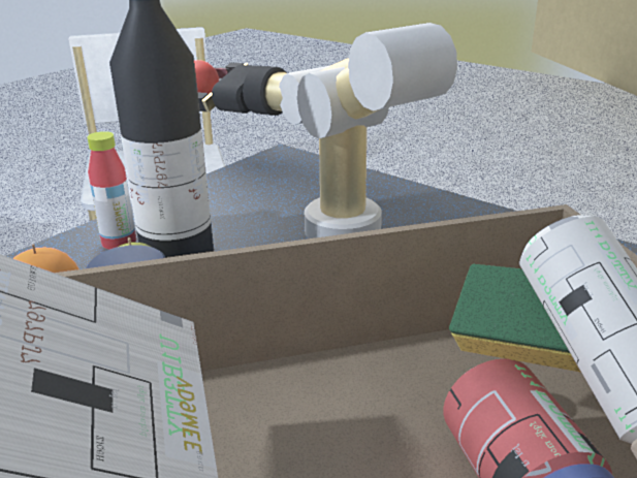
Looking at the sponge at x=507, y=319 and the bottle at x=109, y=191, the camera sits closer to the sponge.
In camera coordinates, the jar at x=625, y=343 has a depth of 394 mm.
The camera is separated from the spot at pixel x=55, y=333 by 395 mm.
